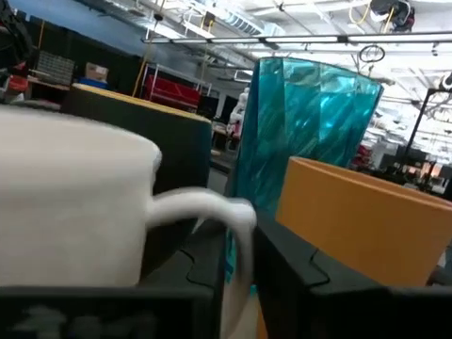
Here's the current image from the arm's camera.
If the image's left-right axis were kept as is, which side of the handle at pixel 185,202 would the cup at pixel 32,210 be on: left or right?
left
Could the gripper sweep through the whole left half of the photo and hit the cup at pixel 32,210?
yes
